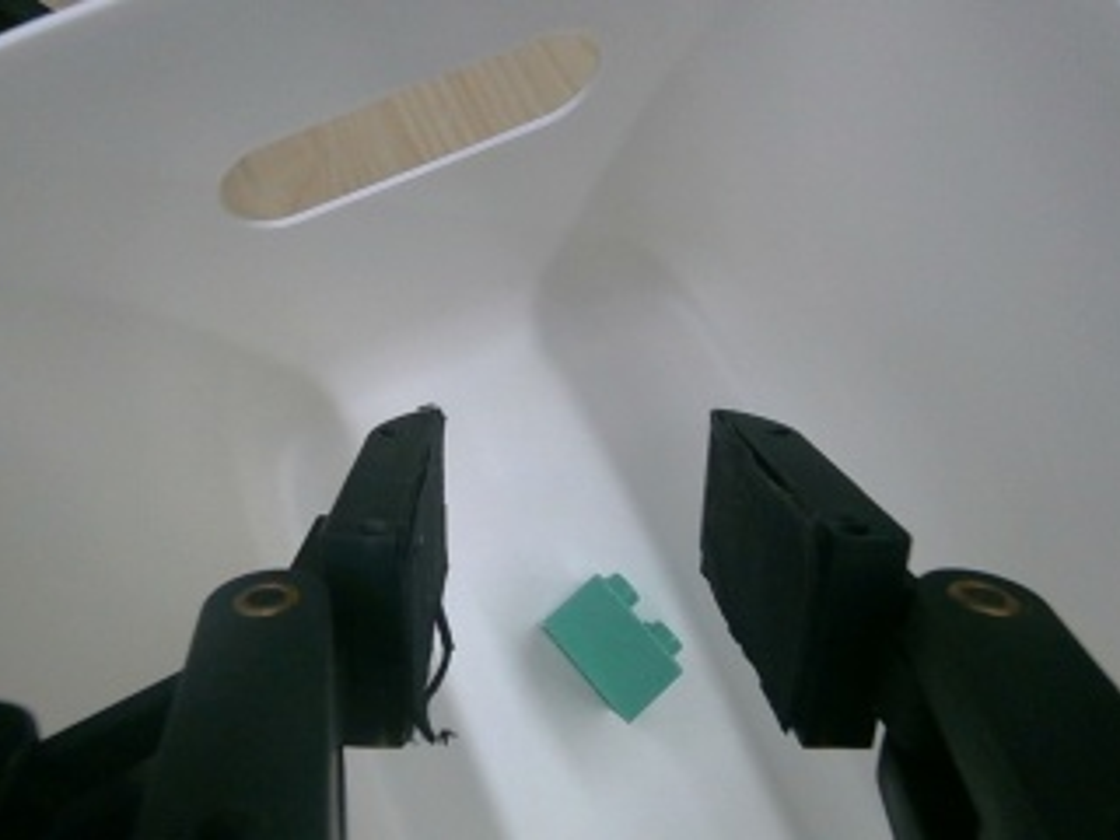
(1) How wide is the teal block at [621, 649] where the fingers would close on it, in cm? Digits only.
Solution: 2.0
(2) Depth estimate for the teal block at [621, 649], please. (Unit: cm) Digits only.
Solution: 18.4
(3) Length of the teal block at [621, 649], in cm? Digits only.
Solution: 3.0
